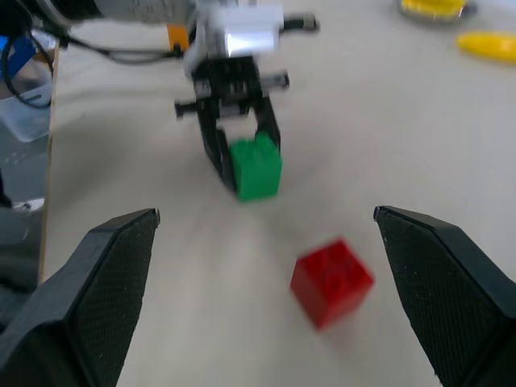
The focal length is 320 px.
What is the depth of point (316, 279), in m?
0.168
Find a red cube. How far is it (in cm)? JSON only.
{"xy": [330, 280], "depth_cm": 16.6}
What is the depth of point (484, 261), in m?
0.066
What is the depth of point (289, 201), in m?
0.258
